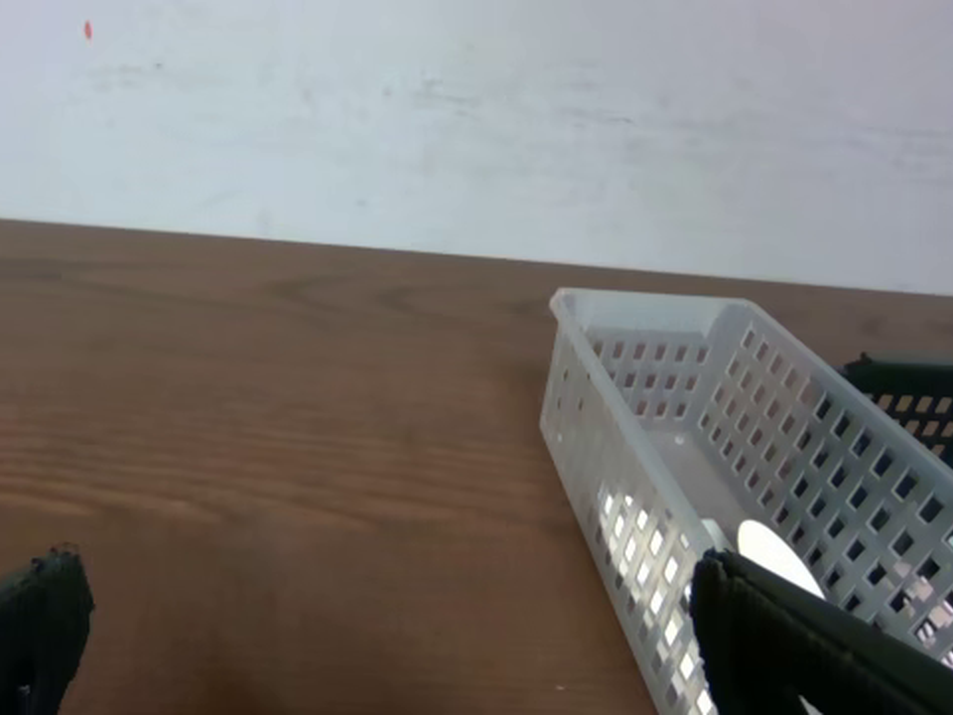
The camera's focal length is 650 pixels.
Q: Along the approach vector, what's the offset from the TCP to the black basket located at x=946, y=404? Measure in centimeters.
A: 24.6cm
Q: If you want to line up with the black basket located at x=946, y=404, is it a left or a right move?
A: right
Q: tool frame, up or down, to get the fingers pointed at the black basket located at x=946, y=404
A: down
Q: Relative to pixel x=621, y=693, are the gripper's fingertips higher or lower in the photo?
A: higher
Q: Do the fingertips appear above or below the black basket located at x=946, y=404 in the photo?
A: below
